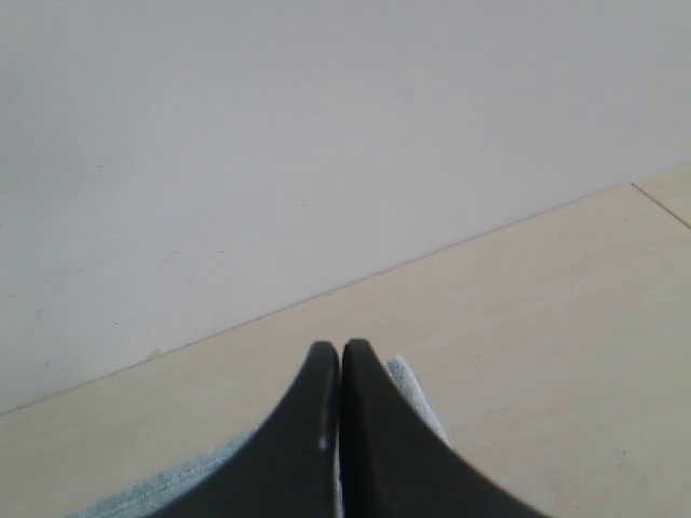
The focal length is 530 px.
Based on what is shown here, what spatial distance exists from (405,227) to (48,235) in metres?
0.363

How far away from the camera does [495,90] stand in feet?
1.669

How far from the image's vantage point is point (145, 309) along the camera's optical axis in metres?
0.595

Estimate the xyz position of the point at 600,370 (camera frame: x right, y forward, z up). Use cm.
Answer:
(21.5, 45.0, -11.2)

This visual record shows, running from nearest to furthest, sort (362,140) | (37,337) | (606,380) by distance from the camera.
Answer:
(606,380), (362,140), (37,337)

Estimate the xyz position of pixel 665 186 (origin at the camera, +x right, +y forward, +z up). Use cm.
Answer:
(35.8, 59.8, 5.6)

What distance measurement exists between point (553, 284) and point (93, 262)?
46.7cm

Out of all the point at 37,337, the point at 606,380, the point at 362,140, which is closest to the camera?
the point at 606,380

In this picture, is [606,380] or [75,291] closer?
[606,380]

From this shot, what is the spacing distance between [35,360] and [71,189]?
241mm

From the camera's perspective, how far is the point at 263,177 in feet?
1.714

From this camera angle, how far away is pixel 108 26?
41.2cm

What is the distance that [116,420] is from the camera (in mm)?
580

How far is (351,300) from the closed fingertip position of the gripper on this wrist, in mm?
492

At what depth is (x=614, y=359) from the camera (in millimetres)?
453

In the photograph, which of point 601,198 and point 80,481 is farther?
point 601,198

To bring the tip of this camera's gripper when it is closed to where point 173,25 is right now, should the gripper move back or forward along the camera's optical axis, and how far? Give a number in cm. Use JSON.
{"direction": "forward", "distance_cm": 29.9}

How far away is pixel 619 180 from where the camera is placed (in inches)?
24.01

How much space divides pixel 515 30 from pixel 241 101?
0.823ft

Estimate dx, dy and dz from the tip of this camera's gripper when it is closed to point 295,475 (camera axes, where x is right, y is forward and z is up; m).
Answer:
(-0.006, -0.053, 0.002)

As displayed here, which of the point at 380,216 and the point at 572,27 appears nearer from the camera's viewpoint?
the point at 572,27

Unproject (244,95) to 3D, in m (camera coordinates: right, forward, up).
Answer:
(-0.087, 0.468, 0.124)

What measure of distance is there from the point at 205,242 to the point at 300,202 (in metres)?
0.108

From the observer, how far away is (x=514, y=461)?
16.22 inches

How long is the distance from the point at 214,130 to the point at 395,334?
0.884ft

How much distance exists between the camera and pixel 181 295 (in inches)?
23.29

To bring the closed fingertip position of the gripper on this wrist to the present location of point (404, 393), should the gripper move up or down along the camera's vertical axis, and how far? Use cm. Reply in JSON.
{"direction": "down", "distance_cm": 11.2}
